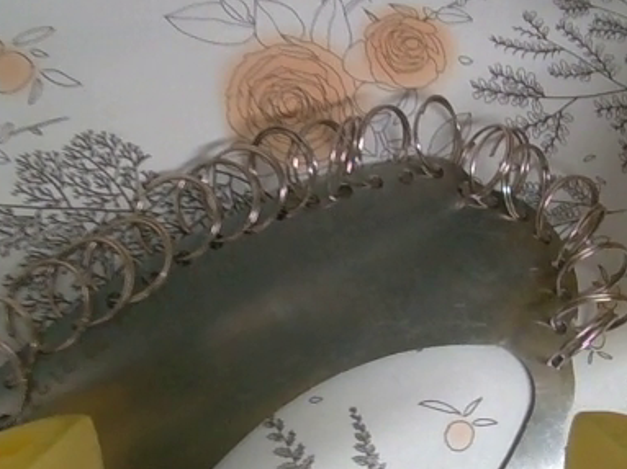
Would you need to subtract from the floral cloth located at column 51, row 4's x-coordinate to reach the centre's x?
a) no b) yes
a) no
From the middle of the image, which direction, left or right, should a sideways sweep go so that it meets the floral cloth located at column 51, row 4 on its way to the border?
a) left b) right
a) left
